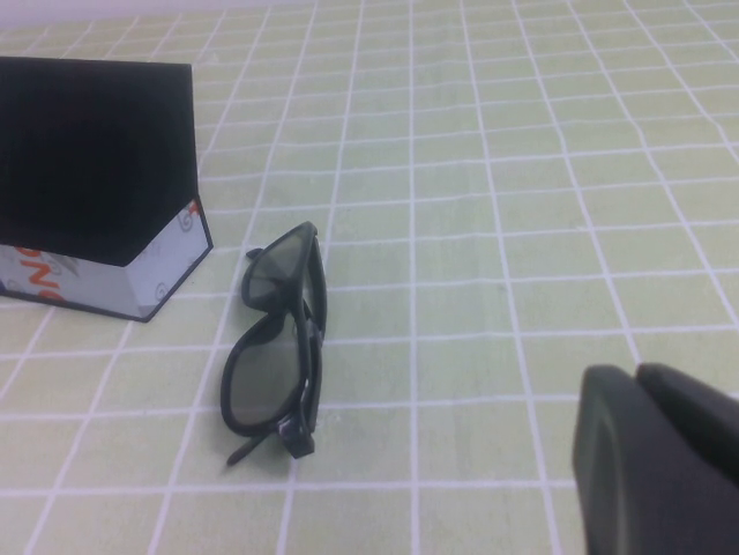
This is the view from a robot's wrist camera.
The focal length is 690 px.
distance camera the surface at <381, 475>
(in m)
0.270 meters
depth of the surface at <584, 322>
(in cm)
32.1 centimeters
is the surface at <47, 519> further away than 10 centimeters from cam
yes
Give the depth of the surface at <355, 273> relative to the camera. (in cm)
36.4 centimeters
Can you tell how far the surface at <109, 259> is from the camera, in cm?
33.7 centimeters
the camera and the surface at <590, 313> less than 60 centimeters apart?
yes
